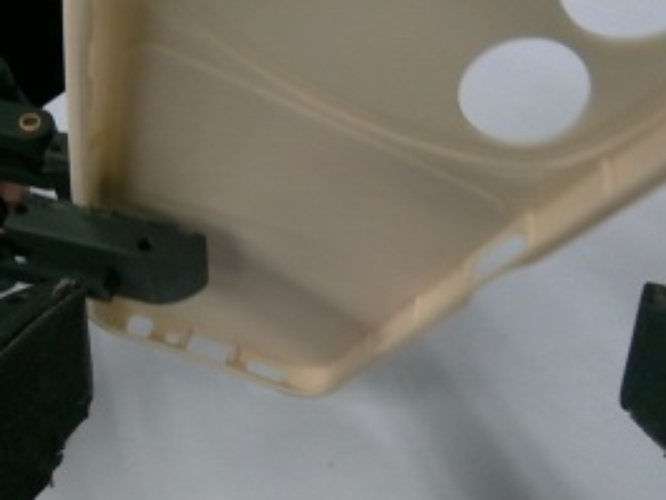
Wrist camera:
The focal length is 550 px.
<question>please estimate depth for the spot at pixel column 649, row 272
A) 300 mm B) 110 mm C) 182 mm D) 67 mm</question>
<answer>C</answer>
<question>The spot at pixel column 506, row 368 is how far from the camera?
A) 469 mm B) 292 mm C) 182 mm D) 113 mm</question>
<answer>C</answer>
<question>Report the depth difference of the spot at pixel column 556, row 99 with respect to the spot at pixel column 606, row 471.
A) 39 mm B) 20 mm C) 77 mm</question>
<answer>C</answer>
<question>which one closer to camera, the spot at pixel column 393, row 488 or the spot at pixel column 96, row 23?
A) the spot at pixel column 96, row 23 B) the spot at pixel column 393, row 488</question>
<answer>A</answer>
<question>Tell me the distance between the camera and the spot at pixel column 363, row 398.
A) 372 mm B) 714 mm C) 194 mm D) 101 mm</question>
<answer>C</answer>
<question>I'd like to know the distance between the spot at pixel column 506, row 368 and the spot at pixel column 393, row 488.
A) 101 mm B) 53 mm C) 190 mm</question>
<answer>B</answer>
